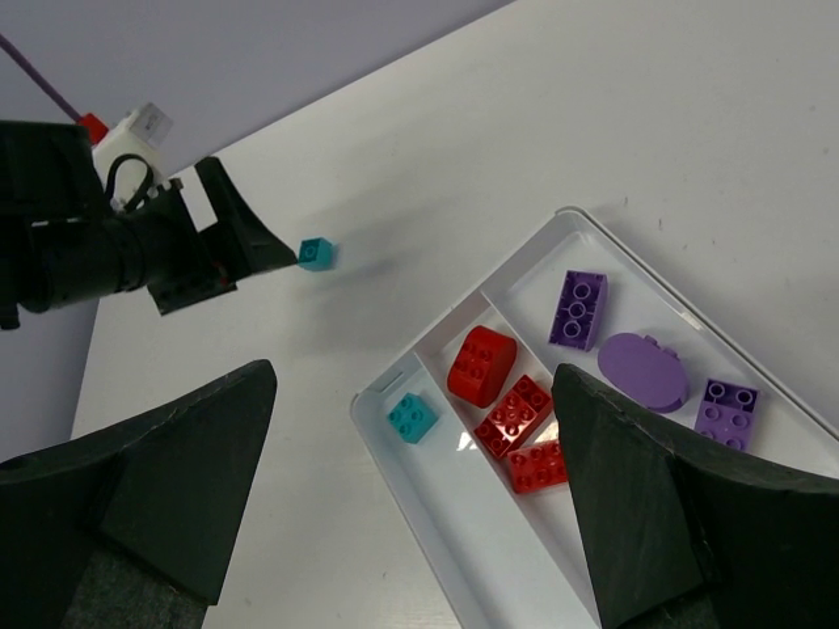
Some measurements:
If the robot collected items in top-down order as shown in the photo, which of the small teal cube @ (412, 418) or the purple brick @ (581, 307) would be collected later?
the small teal cube
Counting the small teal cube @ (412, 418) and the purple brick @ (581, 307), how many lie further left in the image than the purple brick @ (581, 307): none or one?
one
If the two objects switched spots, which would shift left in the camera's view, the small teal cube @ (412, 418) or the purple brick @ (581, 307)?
the purple brick
